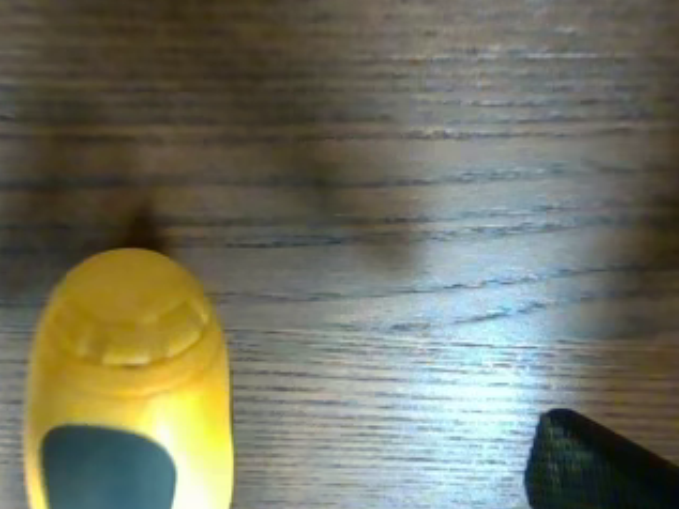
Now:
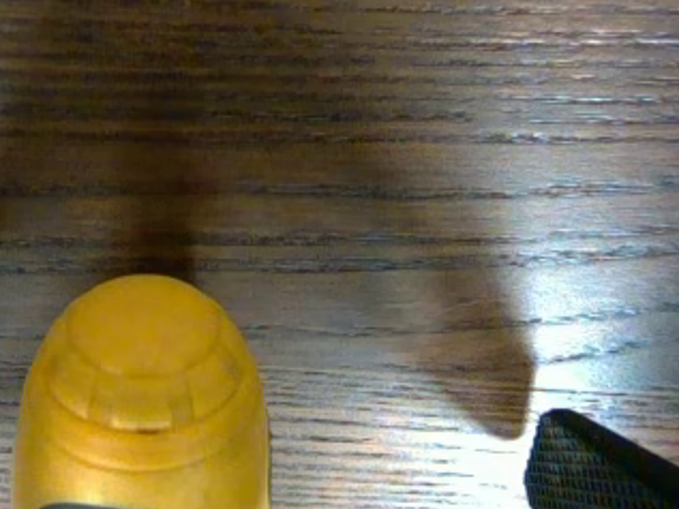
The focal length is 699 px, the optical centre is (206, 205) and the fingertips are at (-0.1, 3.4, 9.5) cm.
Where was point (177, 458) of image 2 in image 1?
[155, 386]
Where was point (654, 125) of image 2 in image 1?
[543, 122]
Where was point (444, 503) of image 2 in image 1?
[388, 444]
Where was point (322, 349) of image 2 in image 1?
[280, 312]
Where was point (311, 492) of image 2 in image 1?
[275, 436]
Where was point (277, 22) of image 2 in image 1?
[233, 45]
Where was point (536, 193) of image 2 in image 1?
[450, 179]
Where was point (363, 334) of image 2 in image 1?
[313, 299]
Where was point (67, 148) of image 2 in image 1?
[65, 148]
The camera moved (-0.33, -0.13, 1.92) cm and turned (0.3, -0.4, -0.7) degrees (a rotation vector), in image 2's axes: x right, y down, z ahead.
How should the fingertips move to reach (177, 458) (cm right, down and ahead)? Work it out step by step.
Same point in image 1: (155, 386)
Lens distortion: small
With the camera's turn undone = (155, 386) rotated by (-0.3, 0.4, 0.7) degrees = (158, 389)
Disparity in y = 389 - 458 = -69 px
Pixels from centre = 389 - 205 = 184 px
Depth = (focal length * move down - pixels from centre * move ahead) / disparity = (699 * (-0.13) - 184 * 1.92) / (-69) = (-90.87 - 353.28) / (-69) = -444.15 / (-69) = 6.4 cm
Right of the camera = (x - centre x) * depth / focal length = (177 - 206) * 6.4 / 699 = -0.3 cm
Down from the camera = (y - centre y) * depth / focal length = (458 - 205) * 6.4 / 699 = 2.3 cm
Offset = (right, down, depth) - fingertips = (-0.3, 2.3, 6.4) - (-0.1, 3.4, 9.5) = (-0.2, -1.1, -3.1) cm
Between the fingers? no
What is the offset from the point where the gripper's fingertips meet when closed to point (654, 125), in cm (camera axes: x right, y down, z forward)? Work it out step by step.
Same point in image 1: (543, 122)
Lens distortion: small
With the camera's turn undone = (543, 122) rotated by (-0.3, 0.4, 0.7) degrees = (550, 130)
Disparity in x = 550 - 654 = -104 px
Pixels from centre = 550 - 206 = 344 px
Depth = (focal length * move right - pixels from centre * move ahead) / disparity = (699 * (-0.33) - 344 * 1.92) / (-104) = (-230.67 - 660.48) / (-104) = -891.15 / (-104) = 8.6 cm
Right of the camera = (x - centre x) * depth / focal length = (654 - 206) * 8.6 / 699 = 5.5 cm
Down from the camera = (y - centre y) * depth / focal length = (125 - 205) * 8.6 / 699 = -1.0 cm
Offset = (right, down, depth) - fingertips = (5.5, -1.0, 8.6) - (-0.1, 3.4, 9.5) = (5.6, -4.4, -0.9) cm
Between the fingers? no
